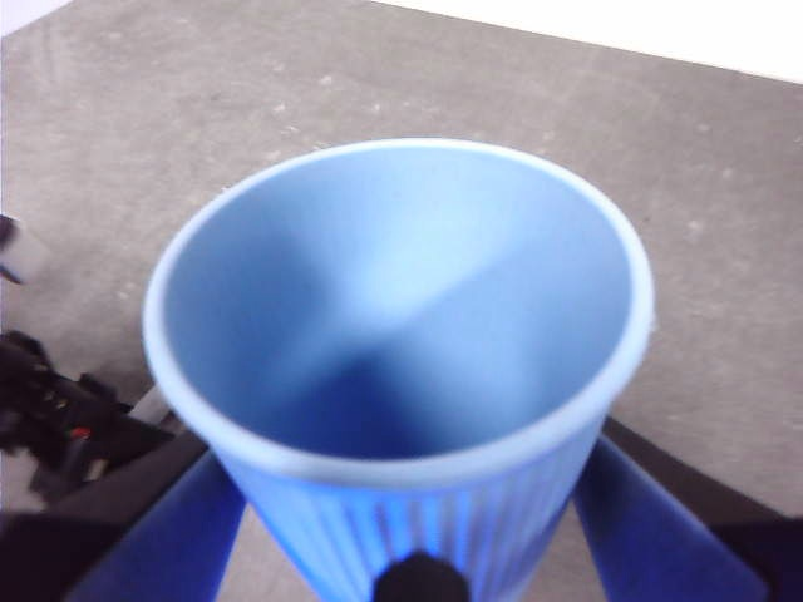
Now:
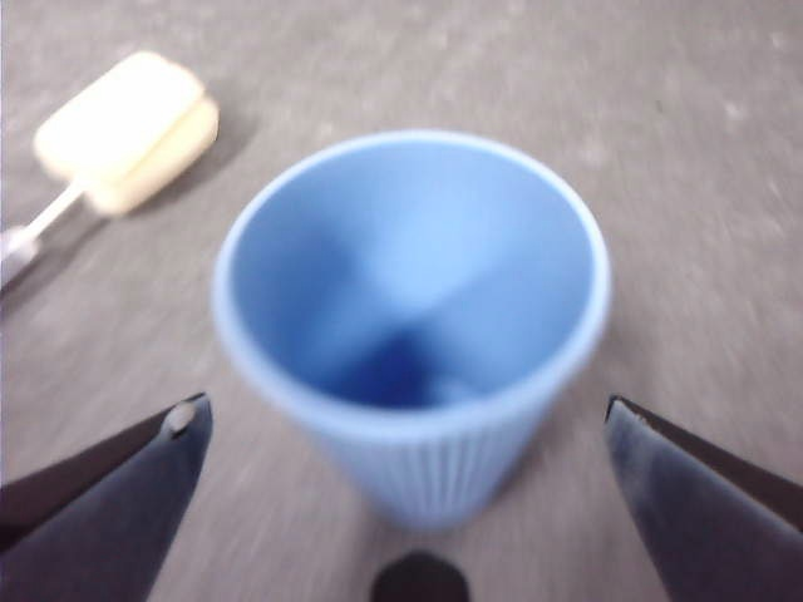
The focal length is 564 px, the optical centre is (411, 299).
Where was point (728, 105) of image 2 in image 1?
[692, 224]
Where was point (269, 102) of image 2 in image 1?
hidden
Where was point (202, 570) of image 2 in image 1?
hidden
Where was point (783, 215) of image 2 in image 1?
[723, 301]
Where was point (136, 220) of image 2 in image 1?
hidden
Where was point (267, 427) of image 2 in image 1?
hidden
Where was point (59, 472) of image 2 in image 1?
on the gripper
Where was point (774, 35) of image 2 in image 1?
[727, 170]
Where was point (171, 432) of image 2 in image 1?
on the gripper
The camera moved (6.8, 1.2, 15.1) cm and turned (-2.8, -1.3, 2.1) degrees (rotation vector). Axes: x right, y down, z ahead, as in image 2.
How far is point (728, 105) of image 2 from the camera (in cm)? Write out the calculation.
Match in image 1: (692, 224)
Lens distortion: small
Corrected for the turn = (692, 224) rotated by (2.8, 1.3, -2.1) degrees = (707, 184)
Disparity in y = 184 − 105 = 79 px
Pixels from centre = 184 − 299 = -115 px
Depth = (focal length × move down − pixels from centre × move ahead) / disparity = (564 × 1.2 − (-115) × 15.1) / 79 = (676.8 − (-1736.5)) / 79 = 2413.3 / 79 = 30.5 cm
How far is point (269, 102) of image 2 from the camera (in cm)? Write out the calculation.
Match in image 1: hidden, so can't triangulate
Depth by eye ≈ 33.8 cm
